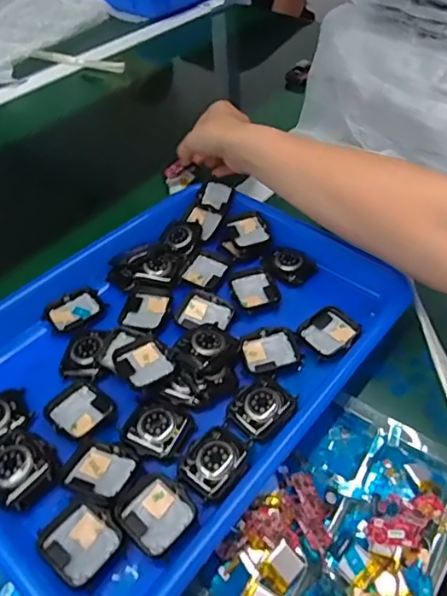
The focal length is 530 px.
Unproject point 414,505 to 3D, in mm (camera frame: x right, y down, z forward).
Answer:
(115, 123, 326)

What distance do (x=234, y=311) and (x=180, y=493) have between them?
143mm

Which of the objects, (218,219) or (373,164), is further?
(218,219)

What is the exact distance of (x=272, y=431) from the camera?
1.166 ft

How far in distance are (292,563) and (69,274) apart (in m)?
0.272

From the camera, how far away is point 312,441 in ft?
1.208

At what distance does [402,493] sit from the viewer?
0.344 metres

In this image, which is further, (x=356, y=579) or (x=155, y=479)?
(x=155, y=479)

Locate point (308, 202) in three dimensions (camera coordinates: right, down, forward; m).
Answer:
(0.070, -0.078, 0.422)

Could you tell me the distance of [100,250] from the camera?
18.05 inches

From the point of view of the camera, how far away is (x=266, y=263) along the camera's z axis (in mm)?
454

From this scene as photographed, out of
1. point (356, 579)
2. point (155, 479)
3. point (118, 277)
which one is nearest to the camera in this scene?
point (356, 579)

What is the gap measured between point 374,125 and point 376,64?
0.059 m

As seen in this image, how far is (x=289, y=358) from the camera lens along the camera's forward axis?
1.285 ft

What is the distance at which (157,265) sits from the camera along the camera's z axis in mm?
452

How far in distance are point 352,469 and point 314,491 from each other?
0.032 meters

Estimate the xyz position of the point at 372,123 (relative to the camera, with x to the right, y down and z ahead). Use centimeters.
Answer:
(15.0, -17.5, 50.7)

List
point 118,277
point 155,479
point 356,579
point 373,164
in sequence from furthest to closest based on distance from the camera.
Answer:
point 118,277 > point 373,164 > point 155,479 > point 356,579

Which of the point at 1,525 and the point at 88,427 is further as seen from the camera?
the point at 88,427

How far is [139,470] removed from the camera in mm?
345

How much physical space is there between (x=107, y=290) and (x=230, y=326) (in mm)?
113

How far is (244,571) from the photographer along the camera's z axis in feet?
1.036

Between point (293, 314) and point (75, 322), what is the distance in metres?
0.174
